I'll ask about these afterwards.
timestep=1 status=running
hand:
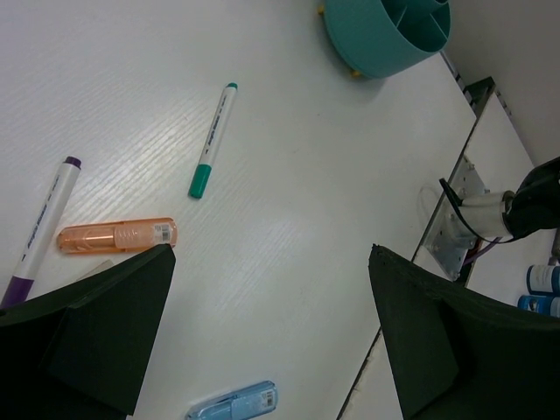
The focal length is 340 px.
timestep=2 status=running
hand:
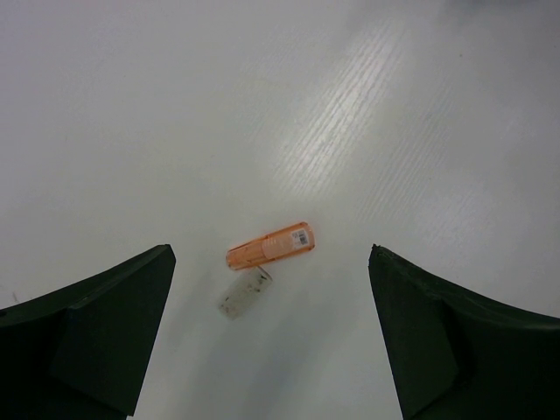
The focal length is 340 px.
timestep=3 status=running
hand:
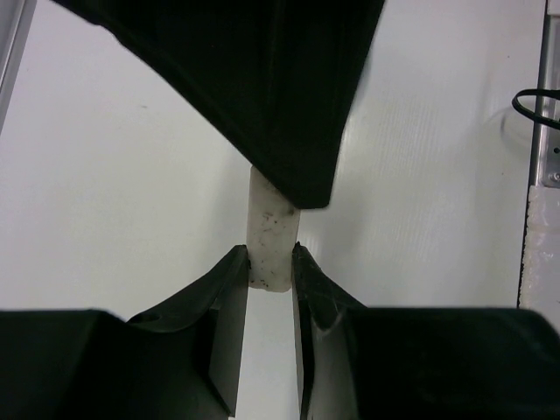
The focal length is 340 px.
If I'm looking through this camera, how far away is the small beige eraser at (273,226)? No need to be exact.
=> Approx. 0.13 metres.
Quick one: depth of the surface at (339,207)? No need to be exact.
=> Approx. 0.40 metres.
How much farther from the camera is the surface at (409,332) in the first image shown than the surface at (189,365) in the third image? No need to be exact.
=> 0.04 metres.
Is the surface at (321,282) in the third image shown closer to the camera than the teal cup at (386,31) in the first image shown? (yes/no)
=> Yes.
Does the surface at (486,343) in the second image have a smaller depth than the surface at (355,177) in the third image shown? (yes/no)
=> Yes.
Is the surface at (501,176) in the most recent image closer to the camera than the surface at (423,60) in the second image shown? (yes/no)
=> No.
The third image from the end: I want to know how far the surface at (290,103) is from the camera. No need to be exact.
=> Approx. 0.39 metres.
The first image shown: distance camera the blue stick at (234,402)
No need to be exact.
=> Approx. 0.30 metres.
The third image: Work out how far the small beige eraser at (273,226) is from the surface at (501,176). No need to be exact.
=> Approx. 0.36 metres.
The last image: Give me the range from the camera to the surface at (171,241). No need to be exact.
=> Approx. 0.43 metres.
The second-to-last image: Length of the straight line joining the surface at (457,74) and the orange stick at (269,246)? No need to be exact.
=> Approx. 0.24 metres.
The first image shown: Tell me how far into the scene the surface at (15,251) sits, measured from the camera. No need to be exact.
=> Approx. 0.24 metres.
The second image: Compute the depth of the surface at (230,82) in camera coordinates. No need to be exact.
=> Approx. 0.33 metres.
